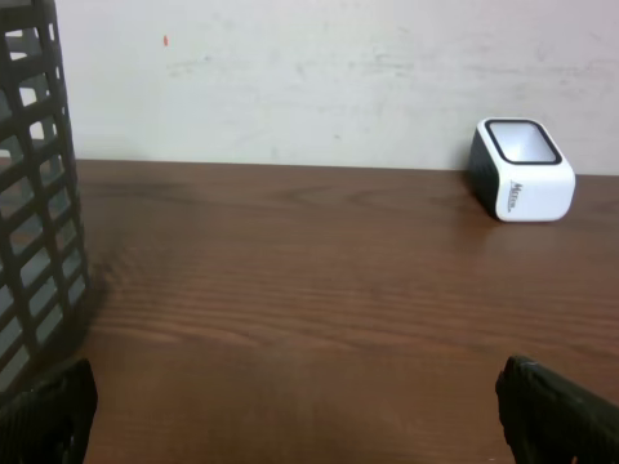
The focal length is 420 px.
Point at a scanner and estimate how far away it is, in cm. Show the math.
Pixel: (521, 168)
Edges: (466, 170), (573, 170)
Span in pixels = 573 - 466 = 107 px
True span ≈ 12.9 cm
Depth = focal length × true span / span in pixels = 420 × 12.9 / 107 = 50.6 cm
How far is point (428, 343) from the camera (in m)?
0.33
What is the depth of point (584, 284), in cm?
39.1
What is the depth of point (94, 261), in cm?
41.2
